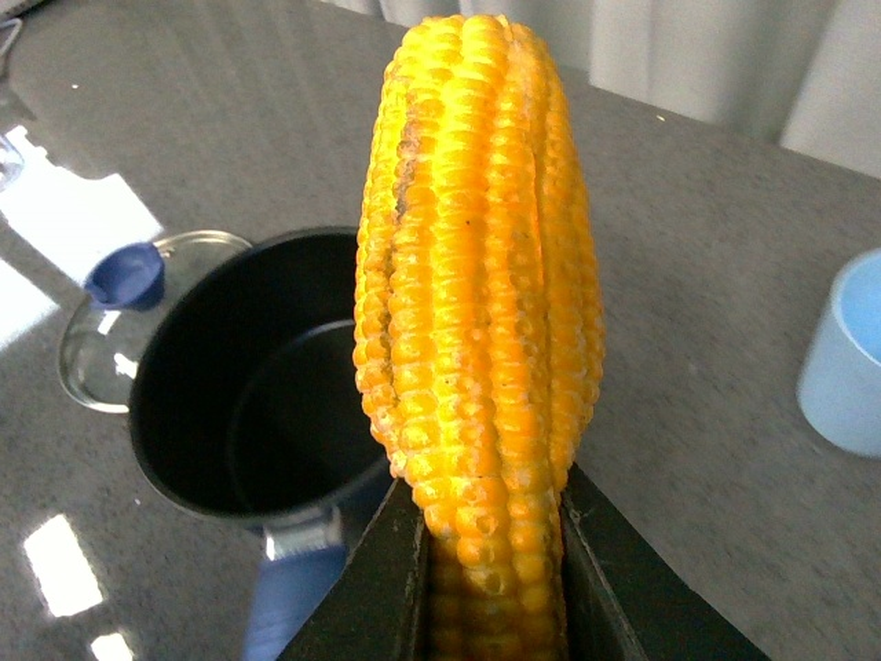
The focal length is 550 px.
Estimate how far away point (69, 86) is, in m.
0.732
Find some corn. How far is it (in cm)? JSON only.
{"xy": [478, 306], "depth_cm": 8.4}
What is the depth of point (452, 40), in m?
0.101
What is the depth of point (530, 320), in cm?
8.5
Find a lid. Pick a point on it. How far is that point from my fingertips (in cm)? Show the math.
Where the fingertips would meet: pixel (483, 460), depth: about 10.0 cm
Lid: pixel (135, 285), depth: about 38.8 cm
Ahead = object depth - fingertip depth = 38.8 - 10.0 = 28.8 cm
Right of the fingertips: about -22.5 cm
Down from the fingertips: about -5.9 cm
Straight-line distance = sqrt(ahead^2 + right^2 + down^2) = sqrt(28.8^2 + (-22.5)^2 + (-5.9)^2) = 37.0 cm
